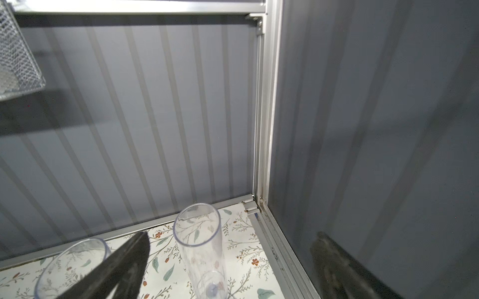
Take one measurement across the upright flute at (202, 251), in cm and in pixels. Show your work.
Real size ≈ 4.2 cm
Edge pixels: (180, 253), (222, 250)
Size in pixels = √((222 - 180)² + (253 - 250)²) = 42 px
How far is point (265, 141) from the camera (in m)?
0.437
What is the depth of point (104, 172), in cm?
38.6
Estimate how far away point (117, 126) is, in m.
0.350
